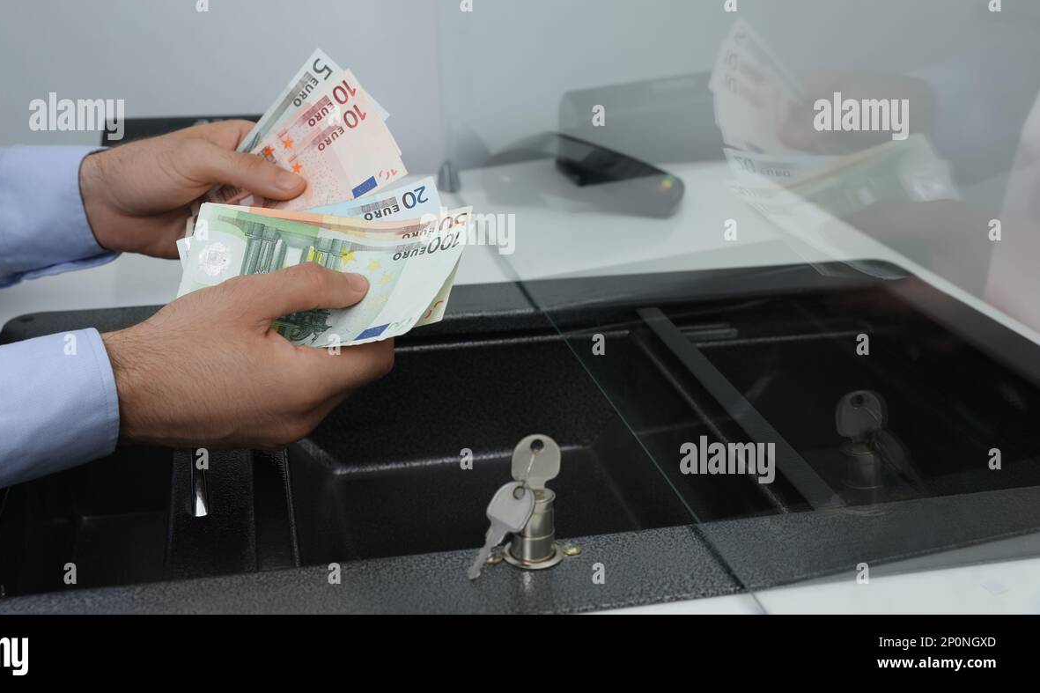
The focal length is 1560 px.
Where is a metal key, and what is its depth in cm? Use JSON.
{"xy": [503, 519], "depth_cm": 65.6}
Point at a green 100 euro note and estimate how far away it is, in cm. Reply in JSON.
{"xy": [334, 246], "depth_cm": 84.9}
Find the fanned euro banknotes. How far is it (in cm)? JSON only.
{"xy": [334, 216], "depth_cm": 85.8}
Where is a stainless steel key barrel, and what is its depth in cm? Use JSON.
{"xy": [536, 532], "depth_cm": 66.5}
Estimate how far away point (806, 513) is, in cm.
68.5
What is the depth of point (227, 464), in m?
0.82
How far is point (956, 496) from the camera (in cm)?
67.7
